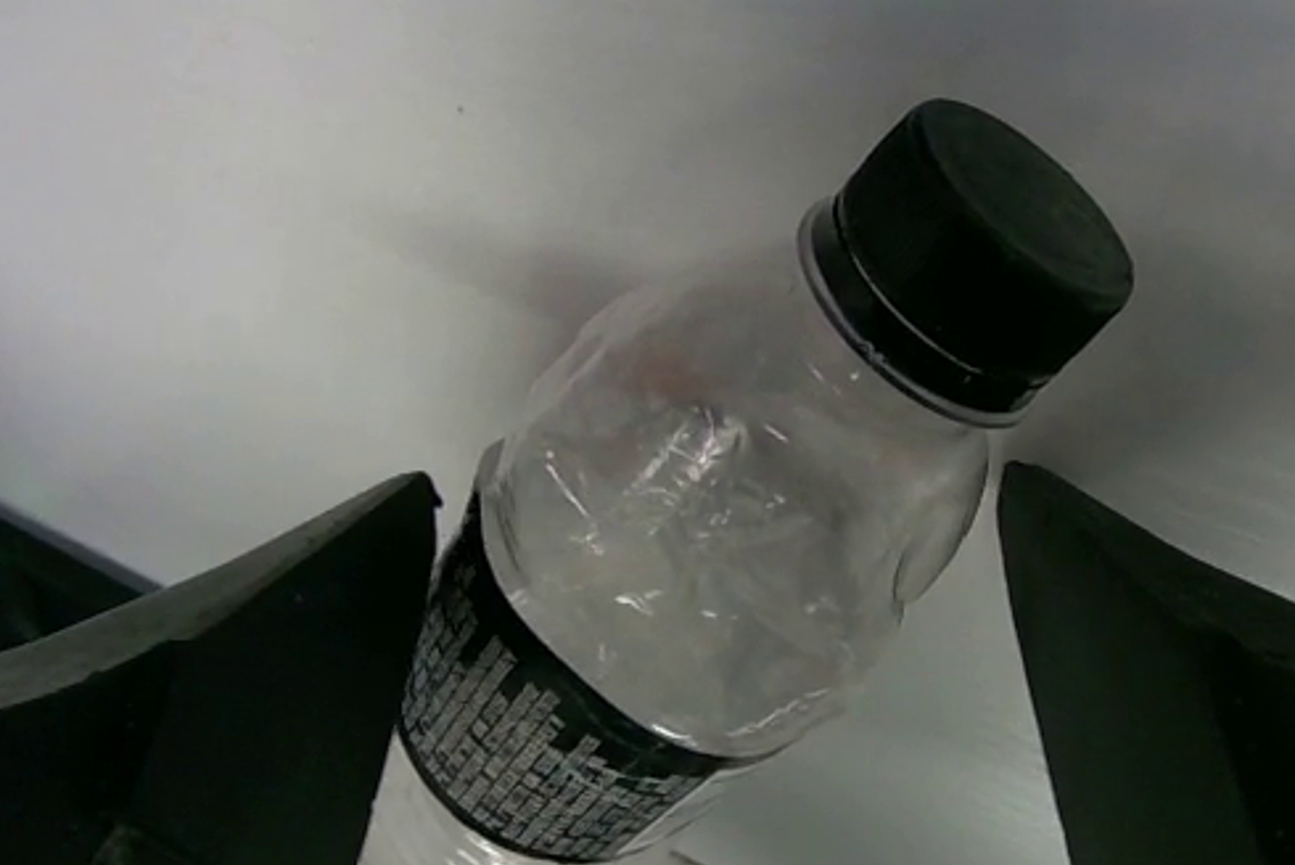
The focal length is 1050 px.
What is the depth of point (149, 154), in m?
0.205
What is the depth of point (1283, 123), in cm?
11.6
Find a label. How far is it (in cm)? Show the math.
Pixel: (511, 739)
Opposite edges: (425, 618), (639, 838)
Span in pixels = √((639 − 425)² + (838 − 618)²) = 307 px
True span ≈ 4.3 cm
Depth = focal length × true span / span in pixels = 1050 × 4.3 / 307 = 14.7 cm
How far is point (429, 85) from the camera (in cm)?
16.6
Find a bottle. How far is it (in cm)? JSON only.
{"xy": [722, 501], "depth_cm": 11.7}
